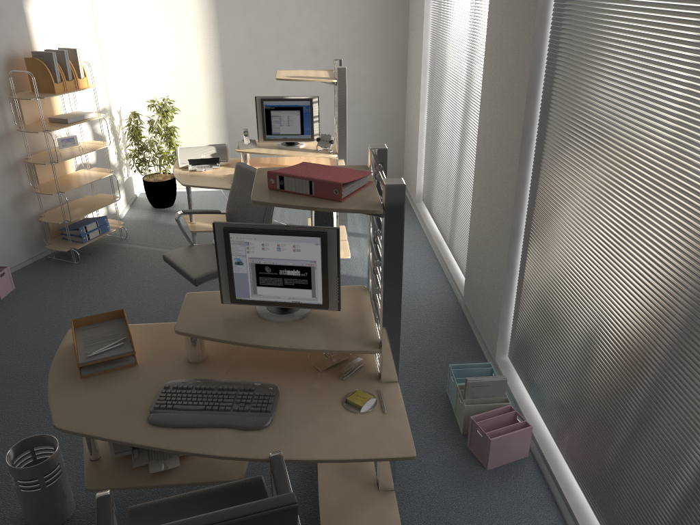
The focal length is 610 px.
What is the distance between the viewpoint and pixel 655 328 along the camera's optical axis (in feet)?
6.94

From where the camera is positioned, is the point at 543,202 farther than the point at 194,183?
No

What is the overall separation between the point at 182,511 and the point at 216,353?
71cm

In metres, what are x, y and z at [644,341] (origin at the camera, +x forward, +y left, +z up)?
(2.19, -1.06, -0.28)

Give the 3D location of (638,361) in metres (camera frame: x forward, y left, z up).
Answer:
(2.24, -1.07, -0.36)

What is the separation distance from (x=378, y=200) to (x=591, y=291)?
106cm

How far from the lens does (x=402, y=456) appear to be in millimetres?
2071

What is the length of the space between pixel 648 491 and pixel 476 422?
3.24 ft

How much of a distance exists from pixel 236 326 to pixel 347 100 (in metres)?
4.52

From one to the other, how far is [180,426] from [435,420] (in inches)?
62.5

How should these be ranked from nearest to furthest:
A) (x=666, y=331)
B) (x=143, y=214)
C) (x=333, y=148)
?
(x=666, y=331) → (x=333, y=148) → (x=143, y=214)

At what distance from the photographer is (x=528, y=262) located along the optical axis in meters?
3.32

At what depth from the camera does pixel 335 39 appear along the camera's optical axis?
6273mm

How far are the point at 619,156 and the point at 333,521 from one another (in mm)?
1871

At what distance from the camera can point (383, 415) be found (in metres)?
2.26

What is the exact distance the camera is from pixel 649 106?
2.10m

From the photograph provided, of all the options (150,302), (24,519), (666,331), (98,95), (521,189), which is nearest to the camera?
(666,331)

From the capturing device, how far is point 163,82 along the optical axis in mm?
6320

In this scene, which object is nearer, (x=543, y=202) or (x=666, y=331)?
(x=666, y=331)

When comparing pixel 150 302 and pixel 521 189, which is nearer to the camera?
pixel 521 189

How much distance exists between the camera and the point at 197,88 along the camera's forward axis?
6375mm

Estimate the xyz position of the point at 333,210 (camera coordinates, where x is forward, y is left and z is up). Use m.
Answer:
(2.14, 0.06, 0.18)

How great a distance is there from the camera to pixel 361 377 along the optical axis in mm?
2471
